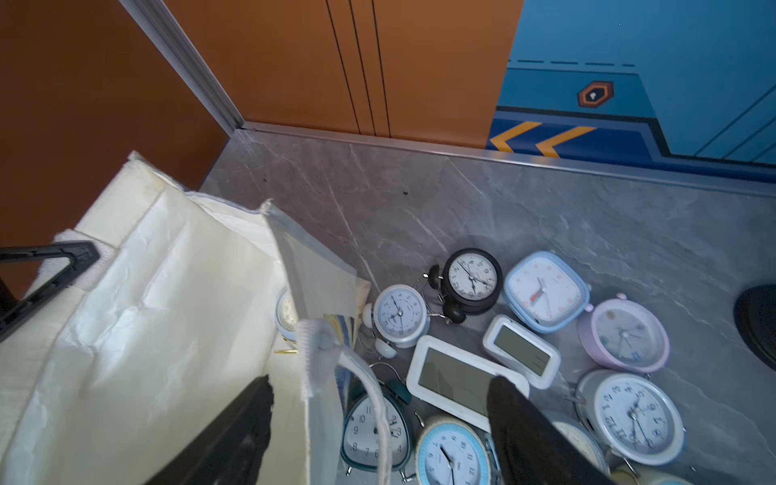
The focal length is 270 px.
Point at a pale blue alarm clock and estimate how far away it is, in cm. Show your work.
Position in the image: (545, 290)
Edge pixels: (519, 317), (571, 267)
Span in pixels = sqrt((571 - 519)^2 + (317 - 267)^2) = 72 px
Actual span ≈ 9.7 cm
Distance from the camera = focal length * actual span / span in pixels = 270 * 9.7 / 72 = 36.4 cm
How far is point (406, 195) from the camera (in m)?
0.523
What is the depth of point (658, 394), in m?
0.302
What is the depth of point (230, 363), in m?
0.384
